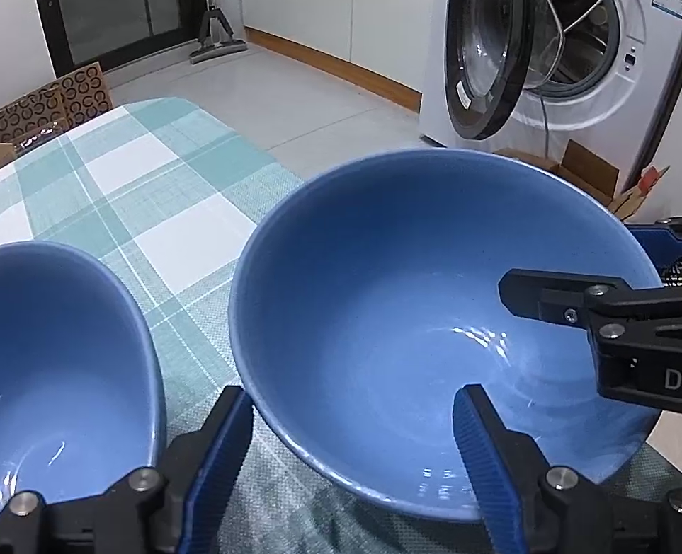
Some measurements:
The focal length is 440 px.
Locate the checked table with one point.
[132, 192]

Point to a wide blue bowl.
[427, 328]

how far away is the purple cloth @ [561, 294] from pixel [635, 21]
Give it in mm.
No purple cloth visible

